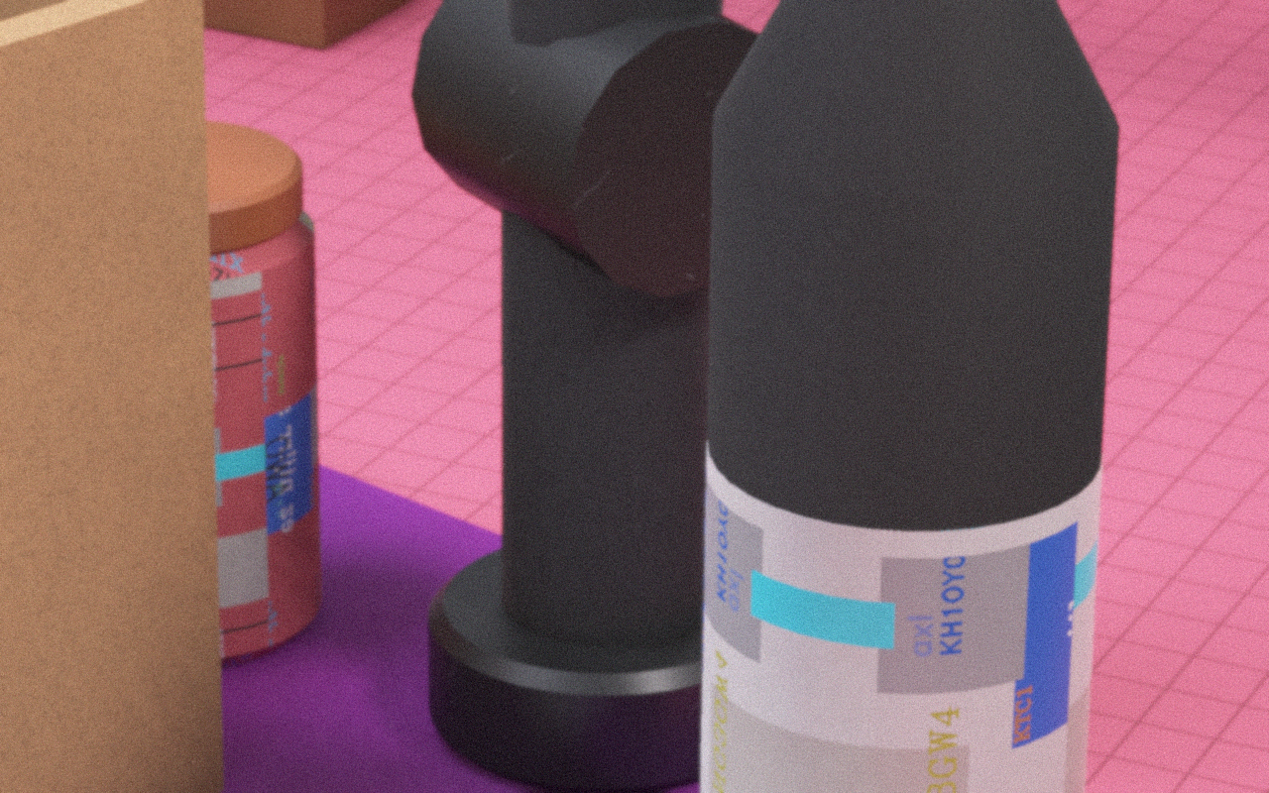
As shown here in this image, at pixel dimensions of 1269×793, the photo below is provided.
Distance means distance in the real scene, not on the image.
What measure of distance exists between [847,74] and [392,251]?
23.54 inches

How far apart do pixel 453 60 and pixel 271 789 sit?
0.196m

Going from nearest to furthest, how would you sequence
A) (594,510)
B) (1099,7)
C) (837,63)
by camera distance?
1. (837,63)
2. (594,510)
3. (1099,7)

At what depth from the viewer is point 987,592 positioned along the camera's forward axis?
1046mm

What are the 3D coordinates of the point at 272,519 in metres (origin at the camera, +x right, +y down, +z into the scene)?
(-0.098, 0.033, 1.300)

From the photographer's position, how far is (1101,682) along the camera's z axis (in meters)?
1.314

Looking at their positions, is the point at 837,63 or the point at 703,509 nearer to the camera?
the point at 837,63

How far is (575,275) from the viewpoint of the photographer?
121.1 centimetres

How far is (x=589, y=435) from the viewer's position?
1227 mm

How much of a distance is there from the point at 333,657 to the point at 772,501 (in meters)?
0.301

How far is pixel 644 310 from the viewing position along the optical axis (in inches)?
47.82

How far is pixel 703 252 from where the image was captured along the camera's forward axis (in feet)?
3.948

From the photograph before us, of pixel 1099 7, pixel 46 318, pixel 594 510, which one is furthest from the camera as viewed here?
pixel 1099 7

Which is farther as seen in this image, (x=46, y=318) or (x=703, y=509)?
(x=703, y=509)

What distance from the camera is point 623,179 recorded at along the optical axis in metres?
1.182

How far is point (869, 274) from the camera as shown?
3.327 feet

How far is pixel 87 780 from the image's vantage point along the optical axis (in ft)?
3.975

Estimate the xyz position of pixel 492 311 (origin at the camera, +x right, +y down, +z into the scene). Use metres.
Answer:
(-0.046, -0.027, 1.549)

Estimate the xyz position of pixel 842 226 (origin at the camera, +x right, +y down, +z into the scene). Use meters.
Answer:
(0.044, -0.036, 1.012)

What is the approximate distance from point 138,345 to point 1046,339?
25.9 cm

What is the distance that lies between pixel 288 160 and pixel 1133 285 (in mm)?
384

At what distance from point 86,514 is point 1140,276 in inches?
19.81

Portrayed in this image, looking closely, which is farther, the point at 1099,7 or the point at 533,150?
the point at 1099,7
